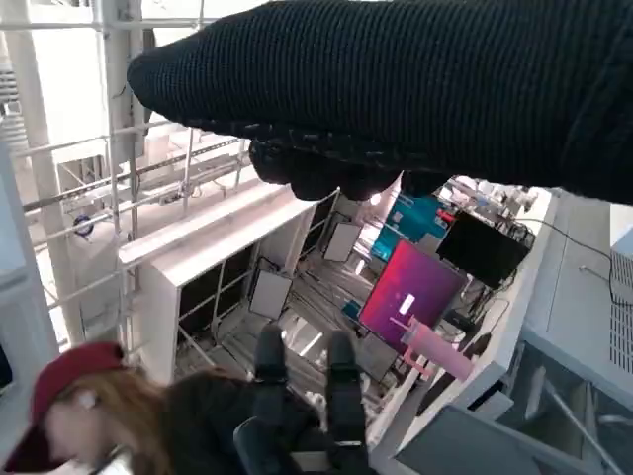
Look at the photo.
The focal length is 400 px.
Q: Which sits further from the lens, point (508, 53) or the red cap at (60, 375)? Reply in plain English.
A: That would be the red cap at (60, 375).
Q: How far is point (168, 70) from where the picture was taken? Reply in plain English.
A: Maybe 7.6 centimetres.
Q: What's the depth to point (361, 128)? Reply in plain English.
A: 6.5 centimetres, roughly.
Q: Tell me the distance from the viewpoint to point (362, 60). Reply in plain English.
A: Estimated at 6.0 centimetres.
